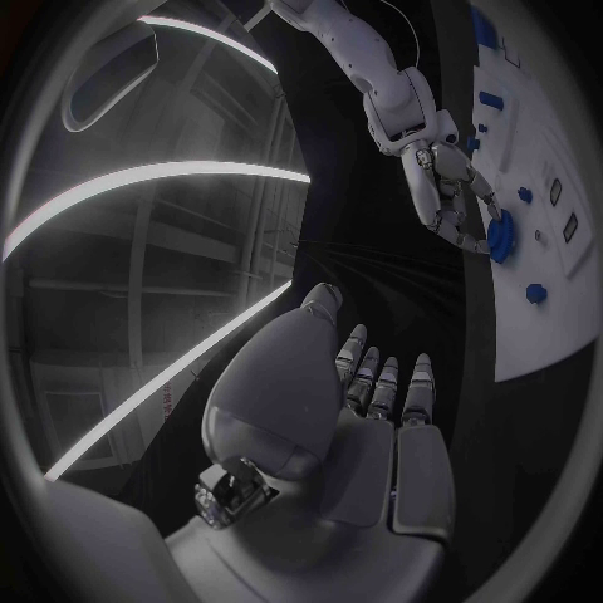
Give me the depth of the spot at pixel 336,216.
Approximately 146.8 cm.
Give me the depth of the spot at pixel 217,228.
Approximately 233.5 cm.
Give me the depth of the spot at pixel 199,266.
Approximately 221.9 cm.
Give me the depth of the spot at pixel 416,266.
Approximately 101.4 cm.
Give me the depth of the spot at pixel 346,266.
Approximately 126.9 cm.
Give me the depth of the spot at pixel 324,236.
Approximately 153.2 cm.
